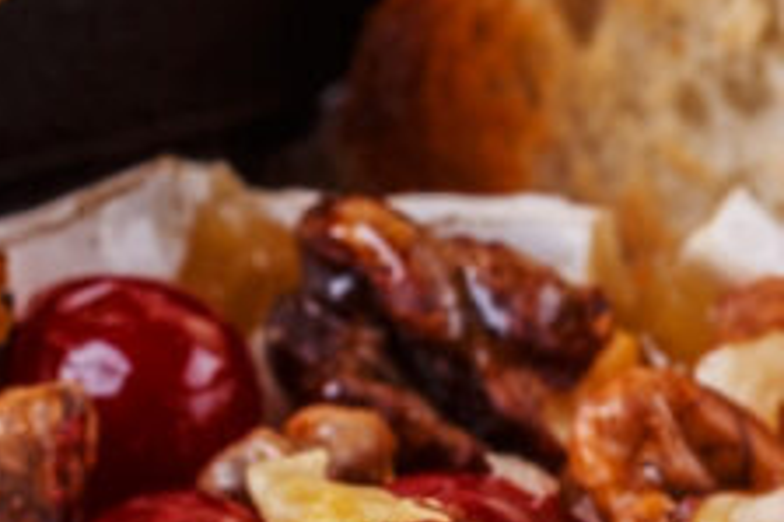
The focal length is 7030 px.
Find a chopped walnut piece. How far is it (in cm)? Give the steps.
Pixel: (435, 334)
Endpoints: (292, 292), (579, 383)
Apparent span = √((579 − 292)² + (383 − 292)²) = 301 px
Real span ≈ 1.9 cm
Distance = focal length × real span / apparent span = 7030 × 1.9 / 301 = 44.4 cm
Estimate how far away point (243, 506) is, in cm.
42.4
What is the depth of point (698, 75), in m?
0.473
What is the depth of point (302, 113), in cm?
50.2
